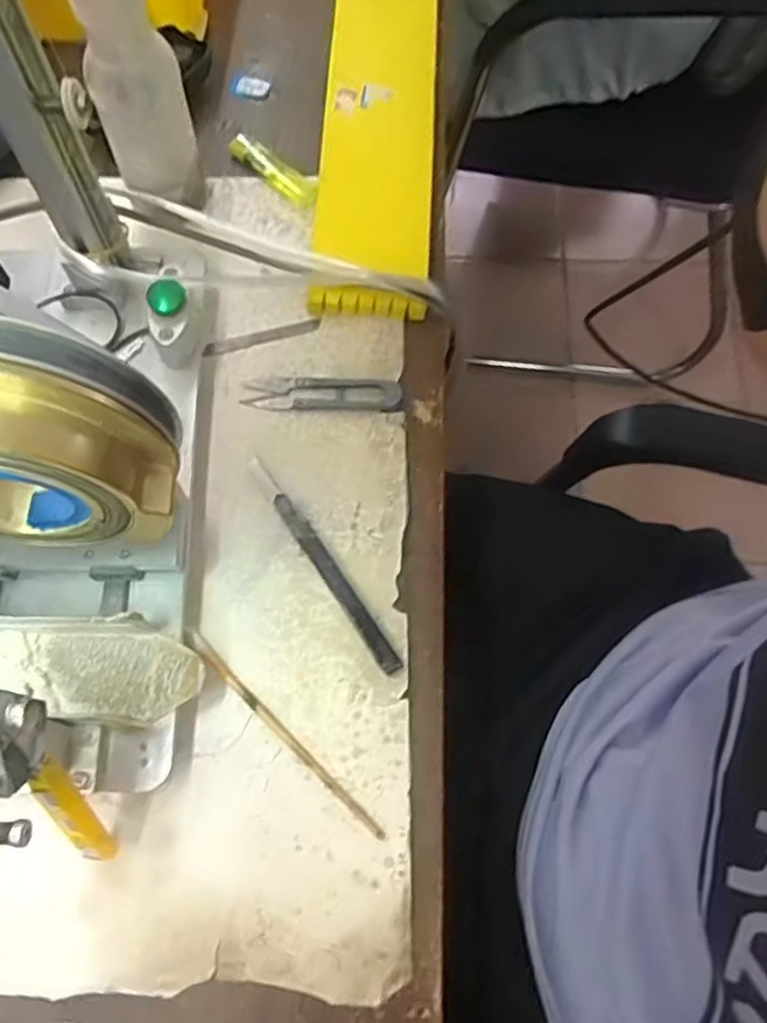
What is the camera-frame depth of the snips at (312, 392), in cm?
42.3
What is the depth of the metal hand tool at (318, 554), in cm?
38.6
